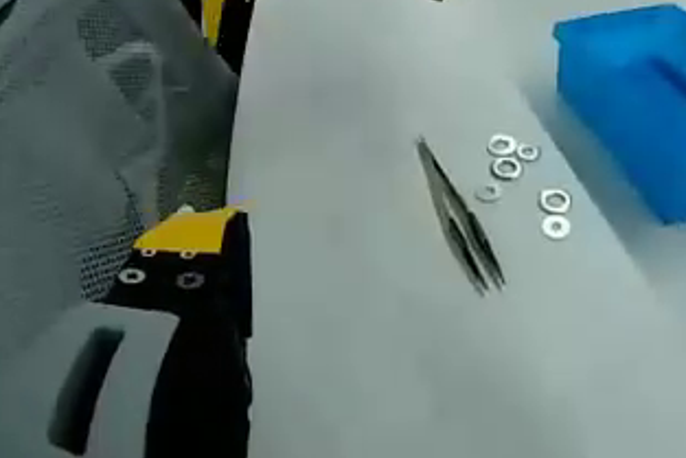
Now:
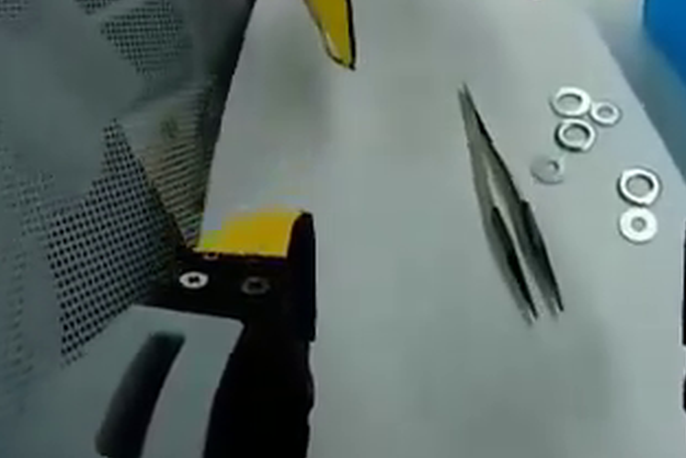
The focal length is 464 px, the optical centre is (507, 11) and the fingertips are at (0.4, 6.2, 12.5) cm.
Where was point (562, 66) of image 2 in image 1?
[493, 120]
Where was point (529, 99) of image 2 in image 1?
[468, 144]
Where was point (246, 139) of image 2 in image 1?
[236, 181]
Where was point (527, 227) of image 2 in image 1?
[474, 231]
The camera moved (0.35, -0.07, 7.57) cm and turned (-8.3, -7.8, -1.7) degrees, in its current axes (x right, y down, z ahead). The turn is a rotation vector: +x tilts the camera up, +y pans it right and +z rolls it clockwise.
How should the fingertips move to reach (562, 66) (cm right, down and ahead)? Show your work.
Same point in image 1: (493, 120)
Lens distortion: small
Without the rotation = (493, 120) rotated by (8.3, 7.8, 1.7) degrees = (554, 52)
Shift in y = 52 - 66 = -14 px
Pixels from centre = 52 - 11 = 41 px
Depth = (focal length * move down - pixels from centre * move ahead) / shift = (464 * (-0.07) - 41 * 7.57) / (-14) = (-32.48 - 310.37) / (-14) = -342.85 / (-14) = 24.5 cm
Right of the camera = (x - centre x) * depth / focal length = (562 - 507) * 24.5 / 464 = 2.9 cm
Down from the camera = (y - centre y) * depth / focal length = (66 - 11) * 24.5 / 464 = 2.9 cm
From the fingertips = (right, down, depth) - fingertips = (2.9, 2.9, 24.5) - (0.4, 6.2, 12.5) = (2.5, -3.3, 12.0) cm
Between the fingers? no
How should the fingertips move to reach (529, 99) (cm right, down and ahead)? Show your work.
Same point in image 1: (468, 144)
Lens distortion: too large to triangulate
Depth by eye ~ 23.1 cm
Right of the camera = (x - centre x) * depth / focal length = (529 - 507) * 23.1 / 464 = 1.1 cm
Down from the camera = (y - centre y) * depth / focal length = (99 - 11) * 23.1 / 464 = 4.4 cm
From the fingertips = (right, down, depth) - fingertips = (1.1, 4.4, 23.1) - (0.4, 6.2, 12.5) = (0.7, -1.8, 10.6) cm
Between the fingers? no
